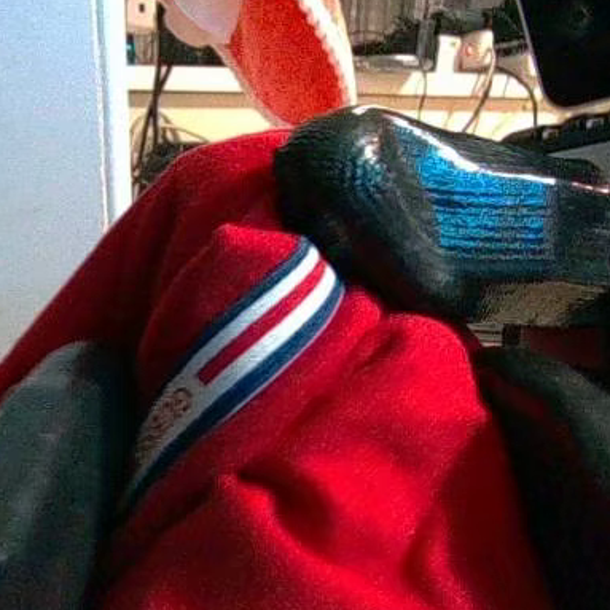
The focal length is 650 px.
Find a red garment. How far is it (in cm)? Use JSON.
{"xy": [330, 540], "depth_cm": 6.6}
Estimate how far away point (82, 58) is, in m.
0.228
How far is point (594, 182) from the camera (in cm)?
10.2
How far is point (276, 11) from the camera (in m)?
0.332
